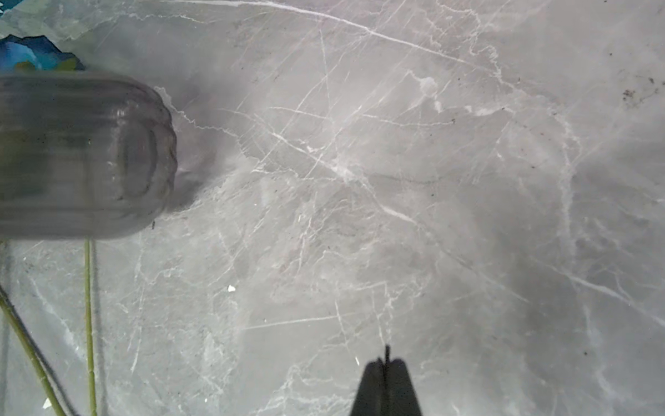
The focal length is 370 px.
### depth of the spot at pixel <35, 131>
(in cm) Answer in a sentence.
The estimated depth of the spot at pixel <35, 131> from the camera is 24.0 cm.

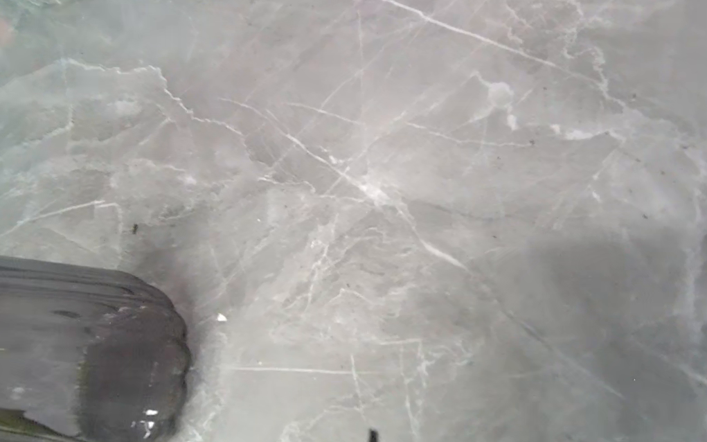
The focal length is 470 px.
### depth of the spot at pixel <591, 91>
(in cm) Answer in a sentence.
The estimated depth of the spot at pixel <591, 91> from the camera is 20.8 cm.

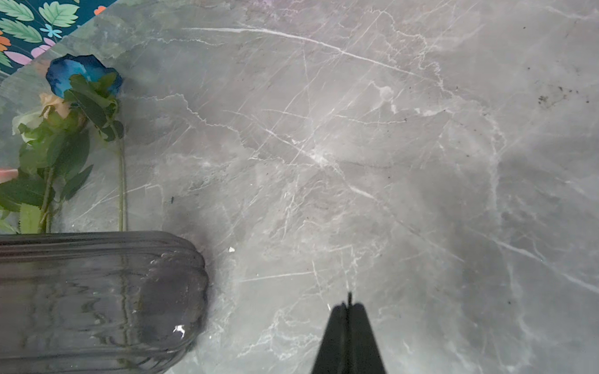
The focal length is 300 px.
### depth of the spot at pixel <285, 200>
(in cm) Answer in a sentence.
The estimated depth of the spot at pixel <285, 200> from the camera is 25.2 cm.

